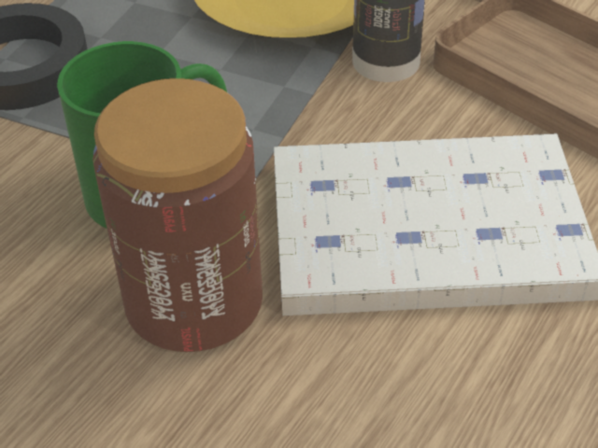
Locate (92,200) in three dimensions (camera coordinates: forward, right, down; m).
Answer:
(0.701, -0.140, -0.016)

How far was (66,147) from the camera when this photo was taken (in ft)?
2.546

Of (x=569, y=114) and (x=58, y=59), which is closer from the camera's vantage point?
(x=569, y=114)

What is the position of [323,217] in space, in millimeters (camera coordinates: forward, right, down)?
(693, 17, -4)

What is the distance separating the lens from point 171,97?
57.6 cm

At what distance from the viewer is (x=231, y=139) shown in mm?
550

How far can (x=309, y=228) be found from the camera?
687mm

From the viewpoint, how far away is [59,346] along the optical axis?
0.646 metres

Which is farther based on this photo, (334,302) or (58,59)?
(58,59)

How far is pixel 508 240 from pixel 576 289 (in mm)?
53

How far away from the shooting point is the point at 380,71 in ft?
2.686

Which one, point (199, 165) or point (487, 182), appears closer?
point (199, 165)

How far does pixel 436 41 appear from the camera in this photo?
0.818m

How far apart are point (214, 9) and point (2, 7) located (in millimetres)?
176

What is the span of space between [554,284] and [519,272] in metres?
0.023

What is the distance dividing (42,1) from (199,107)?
0.406m

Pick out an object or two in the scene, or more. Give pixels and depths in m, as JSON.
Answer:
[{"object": "book", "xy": [431, 225], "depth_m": 0.687}]

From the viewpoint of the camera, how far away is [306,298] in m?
0.649
